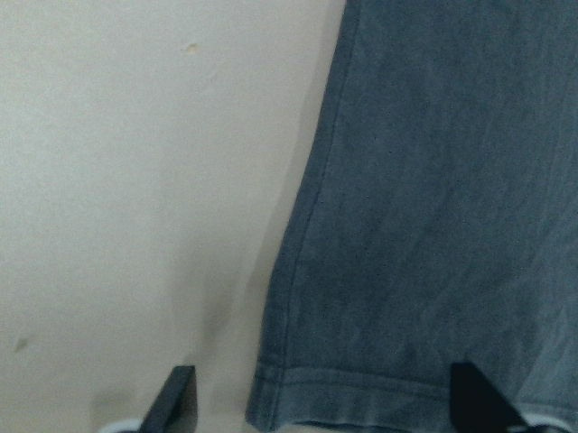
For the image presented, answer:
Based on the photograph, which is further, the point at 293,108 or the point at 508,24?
the point at 508,24

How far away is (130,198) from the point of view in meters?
0.160

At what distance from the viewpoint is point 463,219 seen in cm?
21.0

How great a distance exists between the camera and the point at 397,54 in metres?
0.202

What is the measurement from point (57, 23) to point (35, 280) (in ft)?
0.307

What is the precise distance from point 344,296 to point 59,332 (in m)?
0.114

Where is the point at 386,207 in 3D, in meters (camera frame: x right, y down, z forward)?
(0.045, -0.006, 0.195)

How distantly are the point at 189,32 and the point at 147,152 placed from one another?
0.053 meters

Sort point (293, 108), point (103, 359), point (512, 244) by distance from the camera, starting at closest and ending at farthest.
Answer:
point (103, 359) → point (293, 108) → point (512, 244)

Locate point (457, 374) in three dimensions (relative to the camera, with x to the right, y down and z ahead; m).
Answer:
(0.055, 0.051, 0.136)

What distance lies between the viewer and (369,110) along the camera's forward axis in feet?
0.648

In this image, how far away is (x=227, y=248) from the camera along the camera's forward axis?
0.570 feet

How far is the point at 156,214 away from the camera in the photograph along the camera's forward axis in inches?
6.43

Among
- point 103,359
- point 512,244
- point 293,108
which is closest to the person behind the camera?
point 103,359

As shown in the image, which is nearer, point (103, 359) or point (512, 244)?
point (103, 359)

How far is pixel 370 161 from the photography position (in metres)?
0.195

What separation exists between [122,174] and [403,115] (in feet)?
0.429

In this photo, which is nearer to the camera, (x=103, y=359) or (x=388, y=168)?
(x=103, y=359)

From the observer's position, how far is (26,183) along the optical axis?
147 millimetres

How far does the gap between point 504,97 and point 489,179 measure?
0.147 ft

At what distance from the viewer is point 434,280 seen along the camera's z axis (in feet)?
0.667

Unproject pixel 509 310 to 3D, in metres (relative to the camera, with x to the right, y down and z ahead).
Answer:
(0.114, 0.048, 0.217)
